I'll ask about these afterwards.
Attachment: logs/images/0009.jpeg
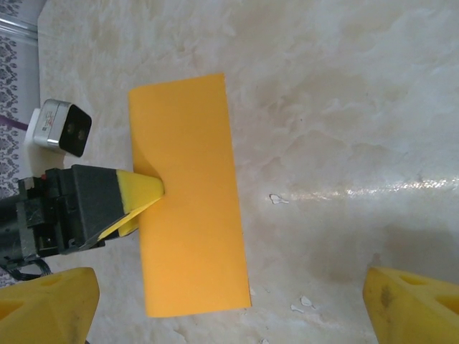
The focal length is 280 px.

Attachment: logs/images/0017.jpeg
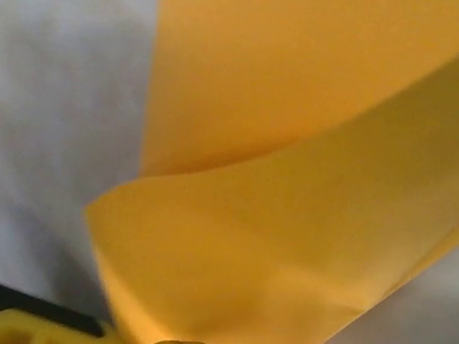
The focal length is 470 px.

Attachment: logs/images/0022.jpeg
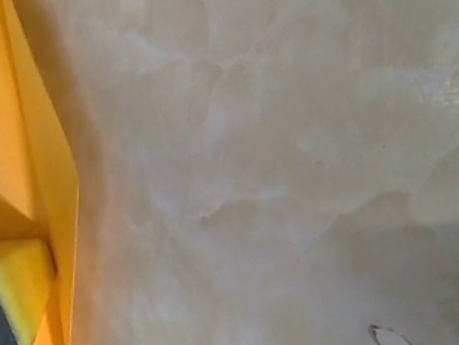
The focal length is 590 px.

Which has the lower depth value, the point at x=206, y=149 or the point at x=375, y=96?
Closer: the point at x=375, y=96
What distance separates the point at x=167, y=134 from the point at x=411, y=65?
Looks like 0.067 m.
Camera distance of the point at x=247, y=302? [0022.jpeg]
It's about 0.140 m away.
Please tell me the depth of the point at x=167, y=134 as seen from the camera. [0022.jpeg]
Approximately 0.147 m.
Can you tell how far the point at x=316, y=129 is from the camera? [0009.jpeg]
It's about 0.185 m away.
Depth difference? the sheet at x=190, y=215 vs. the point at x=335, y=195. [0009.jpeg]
Close to 0.058 m.
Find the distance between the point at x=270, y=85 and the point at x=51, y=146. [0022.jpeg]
Close to 0.086 m.
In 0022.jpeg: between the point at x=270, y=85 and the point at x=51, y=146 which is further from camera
The more distant is the point at x=51, y=146.
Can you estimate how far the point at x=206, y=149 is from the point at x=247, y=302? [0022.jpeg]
It's about 0.038 m.
